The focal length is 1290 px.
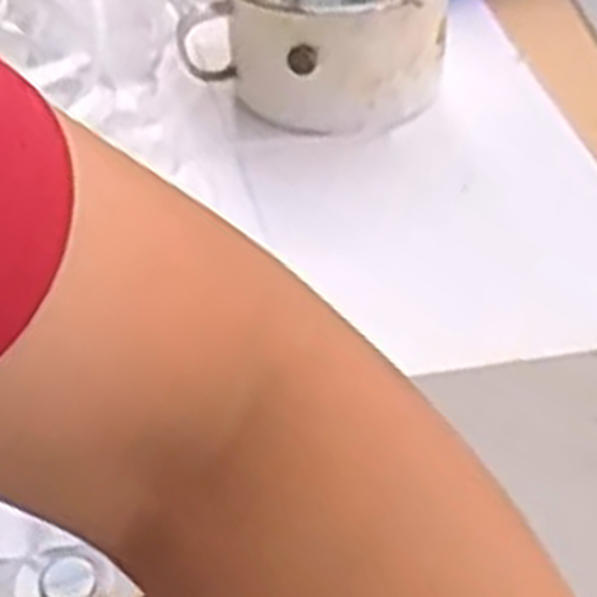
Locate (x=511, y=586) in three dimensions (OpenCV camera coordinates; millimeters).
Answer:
(42, 57, 254)

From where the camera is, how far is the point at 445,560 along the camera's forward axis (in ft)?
0.833

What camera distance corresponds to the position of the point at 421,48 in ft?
2.673

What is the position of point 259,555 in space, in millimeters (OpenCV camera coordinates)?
(-8, 53, 265)

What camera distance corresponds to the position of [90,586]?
0.476 metres

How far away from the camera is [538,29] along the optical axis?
0.935 metres

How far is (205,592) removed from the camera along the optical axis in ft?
0.903

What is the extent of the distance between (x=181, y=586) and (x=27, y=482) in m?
0.041

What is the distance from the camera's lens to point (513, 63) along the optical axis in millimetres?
903

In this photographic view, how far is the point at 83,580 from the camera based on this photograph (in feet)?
1.563

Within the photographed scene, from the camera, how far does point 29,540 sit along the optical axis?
0.482 m

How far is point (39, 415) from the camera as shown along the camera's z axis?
0.266 metres

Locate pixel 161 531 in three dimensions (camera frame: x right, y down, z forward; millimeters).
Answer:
(-29, 50, 274)
